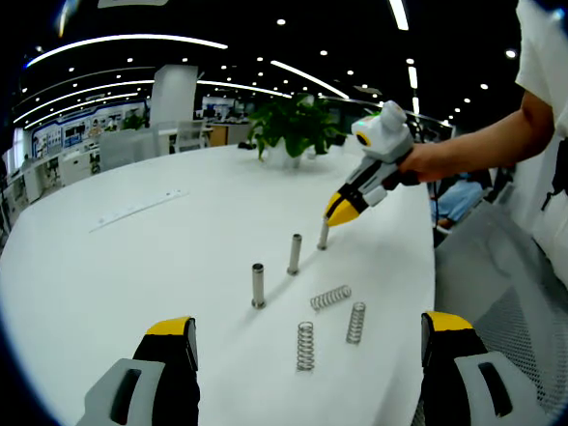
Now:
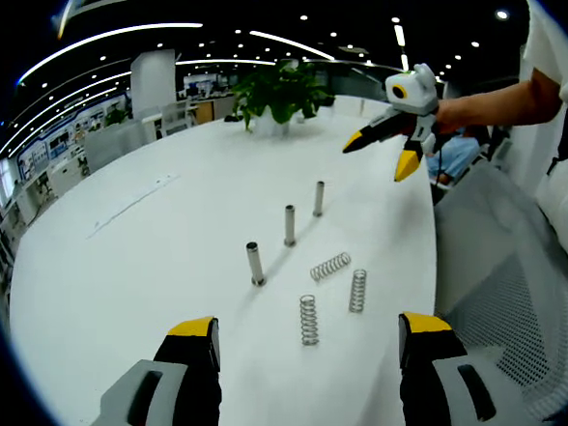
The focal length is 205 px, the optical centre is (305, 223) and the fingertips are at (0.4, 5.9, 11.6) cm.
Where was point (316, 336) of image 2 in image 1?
[311, 362]
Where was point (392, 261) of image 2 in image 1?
[391, 298]
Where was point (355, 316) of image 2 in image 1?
[352, 347]
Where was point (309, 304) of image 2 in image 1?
[307, 331]
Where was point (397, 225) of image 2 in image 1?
[398, 264]
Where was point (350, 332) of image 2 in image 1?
[346, 362]
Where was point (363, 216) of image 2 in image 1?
[366, 253]
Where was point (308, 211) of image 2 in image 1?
[313, 243]
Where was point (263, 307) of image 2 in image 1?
[261, 329]
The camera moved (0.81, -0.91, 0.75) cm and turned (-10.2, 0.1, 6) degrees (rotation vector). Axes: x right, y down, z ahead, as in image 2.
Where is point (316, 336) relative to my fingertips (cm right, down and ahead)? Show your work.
Same point in image 1: (311, 362)
Lens distortion: too large to triangulate
Depth ≈ 18.0 cm
Right of the camera ≈ 1.1 cm
Down from the camera ≈ 11.1 cm
From the fingertips = (right, down, depth) - fingertips = (1.1, 11.1, 18.0) - (0.4, 5.9, 11.6) = (0.7, 5.2, 6.4) cm
If I closed now, would that point be between the fingertips? no
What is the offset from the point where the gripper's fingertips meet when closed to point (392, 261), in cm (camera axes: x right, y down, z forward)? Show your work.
Same point in image 1: (391, 298)
Lens distortion: too large to triangulate
Depth ≈ 26.5 cm
Right of the camera ≈ 12.2 cm
Down from the camera ≈ 5.3 cm
From the fingertips = (right, down, depth) - fingertips = (12.2, 5.3, 26.5) - (0.4, 5.9, 11.6) = (11.8, -0.6, 14.9) cm
If I closed now, would that point be between the fingertips? no
